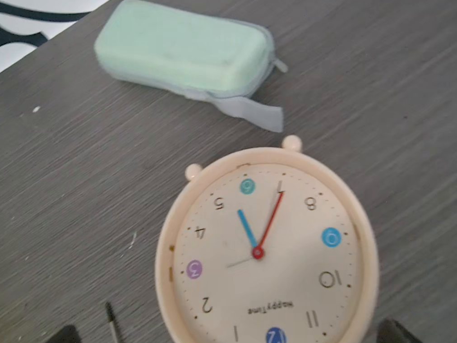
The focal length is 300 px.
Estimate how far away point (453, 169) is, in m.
0.196
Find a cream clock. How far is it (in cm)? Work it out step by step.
Position in the image: (266, 262)
Edges: (159, 307), (376, 243)
Size in pixels = √((376 - 159)² + (307 - 243)²) = 226 px
Actual size ≈ 12.1 cm
Depth = focal length × actual size / size in pixels = 300 × 12.1 / 226 = 16.1 cm
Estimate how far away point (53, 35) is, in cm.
44.0
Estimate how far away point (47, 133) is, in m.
0.326
